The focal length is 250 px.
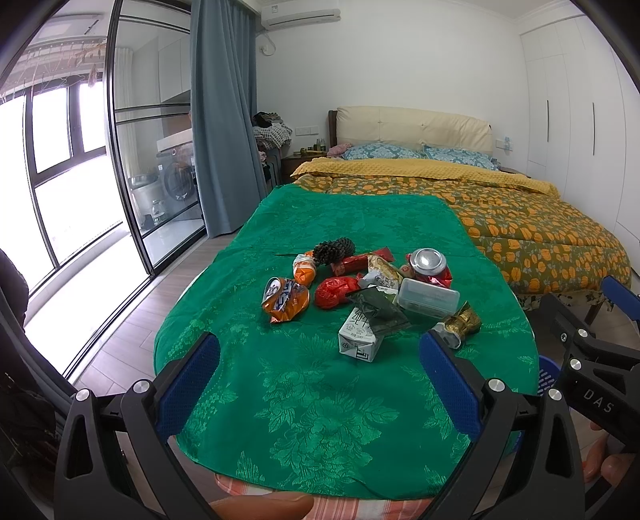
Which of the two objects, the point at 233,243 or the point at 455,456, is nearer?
the point at 455,456

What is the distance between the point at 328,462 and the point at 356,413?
68 millimetres

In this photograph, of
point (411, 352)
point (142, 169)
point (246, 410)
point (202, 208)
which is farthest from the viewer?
point (142, 169)

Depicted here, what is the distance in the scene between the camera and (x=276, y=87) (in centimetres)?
217.0

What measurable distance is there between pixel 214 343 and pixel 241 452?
7.57 inches

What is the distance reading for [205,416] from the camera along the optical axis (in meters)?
0.23

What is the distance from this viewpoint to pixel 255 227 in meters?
0.71

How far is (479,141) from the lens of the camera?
1882 mm

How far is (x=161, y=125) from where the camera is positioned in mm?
2006

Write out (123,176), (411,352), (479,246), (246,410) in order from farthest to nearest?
(123,176) > (479,246) > (411,352) > (246,410)

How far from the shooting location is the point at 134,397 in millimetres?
56

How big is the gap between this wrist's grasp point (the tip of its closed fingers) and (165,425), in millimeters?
92

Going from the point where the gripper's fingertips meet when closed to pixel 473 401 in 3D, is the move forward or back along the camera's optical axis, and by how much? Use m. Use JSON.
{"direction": "back", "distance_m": 0.071}

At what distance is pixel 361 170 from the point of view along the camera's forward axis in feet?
4.18

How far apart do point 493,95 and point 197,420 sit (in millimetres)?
3212

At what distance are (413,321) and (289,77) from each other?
9.234 feet

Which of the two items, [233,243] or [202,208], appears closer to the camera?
[233,243]

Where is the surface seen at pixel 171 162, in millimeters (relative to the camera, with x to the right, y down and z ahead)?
(-1593, -1129, 2107)

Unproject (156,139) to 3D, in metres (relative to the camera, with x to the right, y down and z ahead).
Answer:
(-1.819, -1.427, 1.999)

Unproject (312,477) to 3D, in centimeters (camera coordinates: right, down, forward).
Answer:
(-0.7, 20.7, 17.5)

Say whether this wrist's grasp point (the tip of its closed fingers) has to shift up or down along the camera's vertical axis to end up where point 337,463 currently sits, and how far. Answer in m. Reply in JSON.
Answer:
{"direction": "down", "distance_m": 0.162}

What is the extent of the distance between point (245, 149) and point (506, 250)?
6.503ft

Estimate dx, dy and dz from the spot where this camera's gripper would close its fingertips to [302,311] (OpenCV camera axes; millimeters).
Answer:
(-28, 36, 264)

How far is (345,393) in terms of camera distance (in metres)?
0.26

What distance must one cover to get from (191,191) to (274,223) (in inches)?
73.41

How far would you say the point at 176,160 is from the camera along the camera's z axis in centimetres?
208.7

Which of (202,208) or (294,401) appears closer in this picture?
(294,401)
